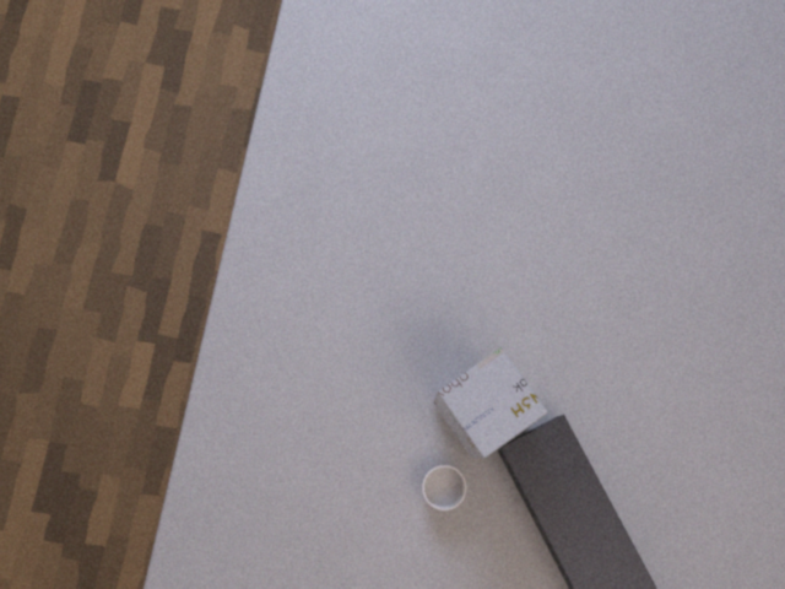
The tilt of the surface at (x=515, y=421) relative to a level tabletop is 0°.
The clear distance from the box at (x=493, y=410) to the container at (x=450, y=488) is 19 millimeters.
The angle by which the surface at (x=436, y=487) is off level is 0°.
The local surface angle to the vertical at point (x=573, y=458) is 90°.
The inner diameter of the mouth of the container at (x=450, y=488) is 38 millimeters.
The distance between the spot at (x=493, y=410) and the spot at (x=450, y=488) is 159 millimeters.
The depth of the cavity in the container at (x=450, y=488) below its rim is 26 millimeters.
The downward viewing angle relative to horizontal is 80°.
